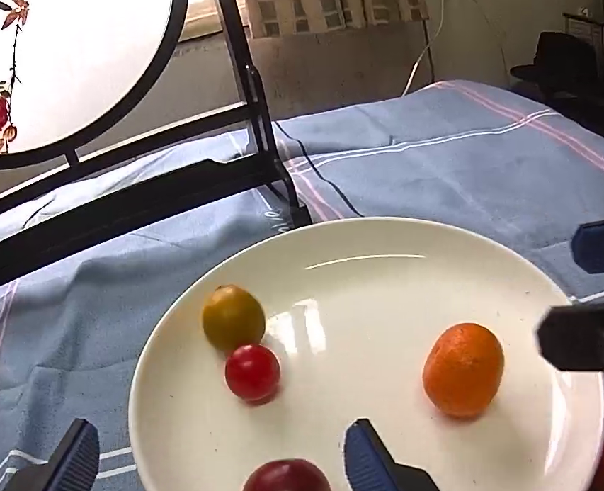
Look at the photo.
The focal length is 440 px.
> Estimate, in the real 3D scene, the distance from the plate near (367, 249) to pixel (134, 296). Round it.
roughly 19 centimetres
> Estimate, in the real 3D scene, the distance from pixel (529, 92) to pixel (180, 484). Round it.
roughly 139 centimetres
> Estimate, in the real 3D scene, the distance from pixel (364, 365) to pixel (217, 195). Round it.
roughly 23 centimetres
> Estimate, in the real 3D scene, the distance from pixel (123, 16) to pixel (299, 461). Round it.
roughly 35 centimetres
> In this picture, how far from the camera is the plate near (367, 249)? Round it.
roughly 31 centimetres
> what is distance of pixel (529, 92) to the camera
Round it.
roughly 116 centimetres
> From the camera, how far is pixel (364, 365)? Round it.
roughly 24 centimetres
